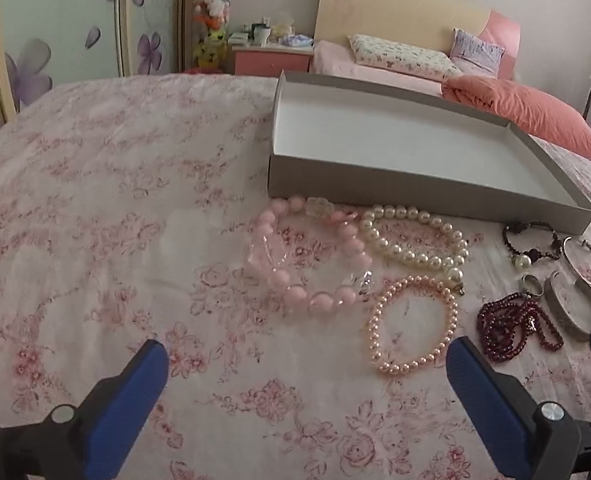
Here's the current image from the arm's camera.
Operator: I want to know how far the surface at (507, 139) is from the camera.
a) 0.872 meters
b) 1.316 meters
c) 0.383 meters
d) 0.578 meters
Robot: c)
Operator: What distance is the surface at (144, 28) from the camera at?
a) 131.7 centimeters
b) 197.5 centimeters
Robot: a)
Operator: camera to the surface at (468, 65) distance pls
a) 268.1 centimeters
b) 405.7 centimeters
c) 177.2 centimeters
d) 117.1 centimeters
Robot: c)
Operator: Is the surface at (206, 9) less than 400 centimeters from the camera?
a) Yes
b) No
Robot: a)
